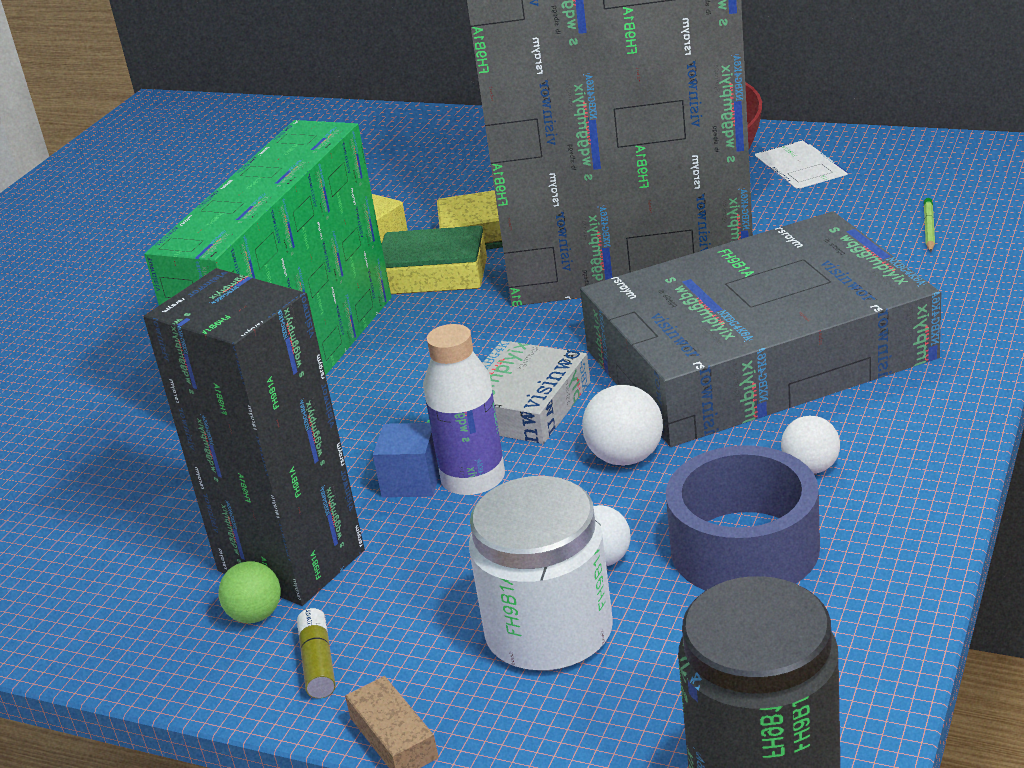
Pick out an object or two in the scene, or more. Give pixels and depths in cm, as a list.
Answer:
- box (534, 387): 118.5 cm

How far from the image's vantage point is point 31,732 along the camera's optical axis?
1944 mm

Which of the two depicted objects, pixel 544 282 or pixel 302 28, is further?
pixel 302 28

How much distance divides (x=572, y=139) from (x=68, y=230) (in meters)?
0.580

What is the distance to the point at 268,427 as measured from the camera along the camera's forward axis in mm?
982

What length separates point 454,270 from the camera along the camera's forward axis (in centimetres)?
136.6

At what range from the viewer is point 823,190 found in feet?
4.750

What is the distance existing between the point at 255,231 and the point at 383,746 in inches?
16.67

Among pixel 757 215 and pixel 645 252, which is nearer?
pixel 645 252

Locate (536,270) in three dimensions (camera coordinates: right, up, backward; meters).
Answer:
(0.020, 0.094, -1.325)

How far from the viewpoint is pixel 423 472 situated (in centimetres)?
112.4

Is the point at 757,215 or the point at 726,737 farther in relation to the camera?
the point at 757,215

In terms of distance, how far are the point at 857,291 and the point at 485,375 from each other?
0.293m

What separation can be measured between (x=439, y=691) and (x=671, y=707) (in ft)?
0.464

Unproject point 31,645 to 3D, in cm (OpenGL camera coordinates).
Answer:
(-31.6, -17.2, -105.3)

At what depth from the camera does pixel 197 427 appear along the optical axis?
1012 mm

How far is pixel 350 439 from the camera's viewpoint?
1208 millimetres

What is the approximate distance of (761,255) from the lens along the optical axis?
1245mm
